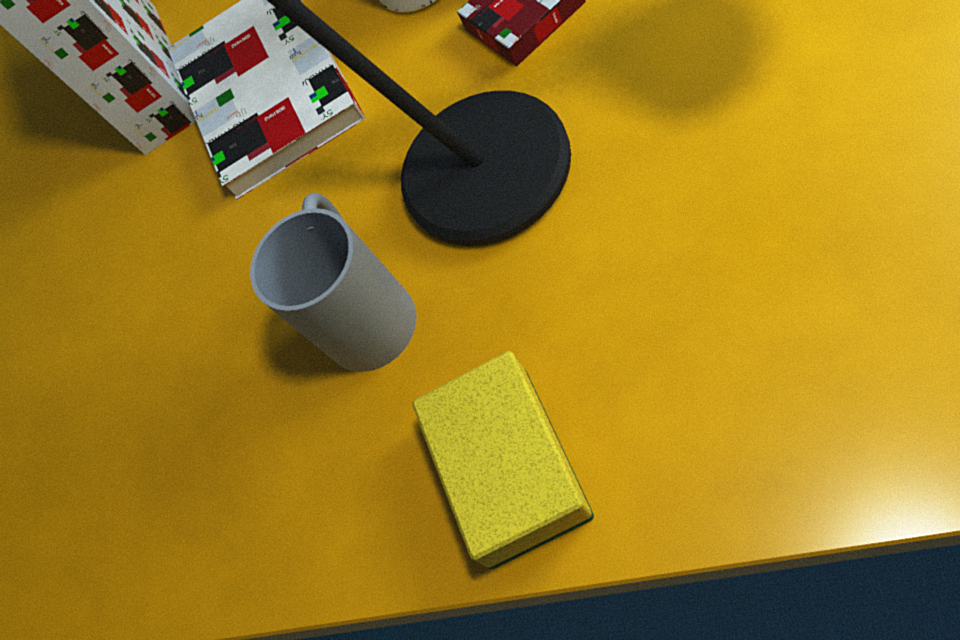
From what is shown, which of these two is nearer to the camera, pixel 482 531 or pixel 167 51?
pixel 482 531

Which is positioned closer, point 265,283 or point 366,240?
point 265,283

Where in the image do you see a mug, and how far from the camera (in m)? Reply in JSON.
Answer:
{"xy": [352, 307], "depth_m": 0.584}

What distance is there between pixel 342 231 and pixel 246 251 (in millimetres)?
160

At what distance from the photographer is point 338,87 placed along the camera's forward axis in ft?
2.453

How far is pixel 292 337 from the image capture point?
2.250 ft

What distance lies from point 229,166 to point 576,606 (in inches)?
37.52

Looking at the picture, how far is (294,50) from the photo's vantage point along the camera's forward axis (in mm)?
783

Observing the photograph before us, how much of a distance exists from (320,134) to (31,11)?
0.224 meters

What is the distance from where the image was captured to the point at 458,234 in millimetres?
657

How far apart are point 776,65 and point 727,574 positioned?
1.144 ft

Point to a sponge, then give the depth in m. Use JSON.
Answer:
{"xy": [500, 462], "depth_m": 0.554}

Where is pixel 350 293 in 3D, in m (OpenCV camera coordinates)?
(-0.080, -0.016, 0.576)

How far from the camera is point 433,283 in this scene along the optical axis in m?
0.666

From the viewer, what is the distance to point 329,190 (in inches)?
28.90

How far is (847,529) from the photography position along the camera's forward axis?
0.510 meters

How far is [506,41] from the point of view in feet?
2.321

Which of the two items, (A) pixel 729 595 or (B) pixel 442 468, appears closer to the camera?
(B) pixel 442 468

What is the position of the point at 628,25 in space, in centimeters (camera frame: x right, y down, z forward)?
(11.3, -22.3, 70.6)
